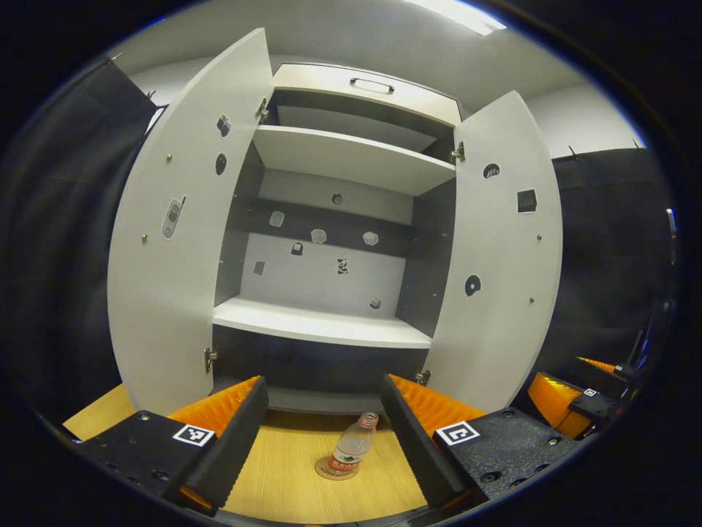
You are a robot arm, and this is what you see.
camera distance: point (195, 200) less than the cabinet at (327, 329)? yes
Check whether point (398, 228) lies at a greater depth than point (453, 157). yes
How much depth separates point (194, 225) from point (225, 315)? Tell me briefly. 15.0 centimetres, approximately.
How far is point (352, 208) from me, looking through this camera? Tell me briefly. Roughly 70.3 centimetres from the viewpoint.
How far is point (419, 181) from me, looking through this camera? Answer in a sentence. It's about 60.8 centimetres away.
